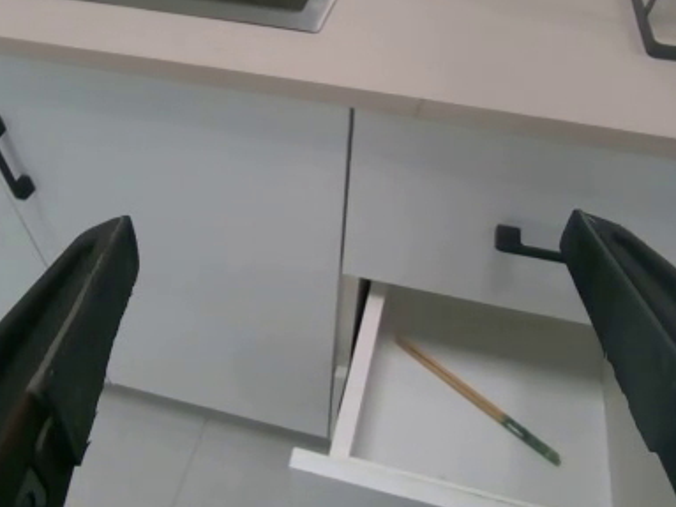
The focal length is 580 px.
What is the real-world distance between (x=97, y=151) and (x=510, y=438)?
550 millimetres

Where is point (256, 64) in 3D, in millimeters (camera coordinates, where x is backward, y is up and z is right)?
(-450, 147, -64)

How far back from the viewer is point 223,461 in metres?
0.933

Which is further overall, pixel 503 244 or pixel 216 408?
pixel 216 408

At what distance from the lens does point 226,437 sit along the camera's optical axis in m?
0.957

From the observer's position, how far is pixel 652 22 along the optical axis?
0.491 m

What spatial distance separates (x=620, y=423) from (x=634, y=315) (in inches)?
25.16

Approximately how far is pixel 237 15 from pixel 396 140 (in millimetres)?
170

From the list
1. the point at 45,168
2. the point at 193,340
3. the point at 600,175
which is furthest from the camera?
the point at 193,340

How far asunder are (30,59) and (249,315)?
0.357 meters

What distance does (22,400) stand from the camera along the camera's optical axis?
0.255 feet

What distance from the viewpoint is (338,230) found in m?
0.555

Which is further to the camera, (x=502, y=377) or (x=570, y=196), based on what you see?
(x=502, y=377)

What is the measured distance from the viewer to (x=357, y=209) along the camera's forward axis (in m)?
0.531

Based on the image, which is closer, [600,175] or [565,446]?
[600,175]

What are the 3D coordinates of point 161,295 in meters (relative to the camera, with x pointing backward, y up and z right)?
(-0.711, -0.053, -0.222)

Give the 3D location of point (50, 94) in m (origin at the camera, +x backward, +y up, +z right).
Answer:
(-0.514, 0.145, -0.263)

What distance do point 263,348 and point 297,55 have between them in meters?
0.404

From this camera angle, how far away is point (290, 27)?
0.471m

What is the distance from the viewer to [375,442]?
65.9 centimetres

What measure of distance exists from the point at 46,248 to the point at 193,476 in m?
0.447

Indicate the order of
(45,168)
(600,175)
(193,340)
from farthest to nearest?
1. (193,340)
2. (45,168)
3. (600,175)

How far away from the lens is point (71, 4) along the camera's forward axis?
1.607ft
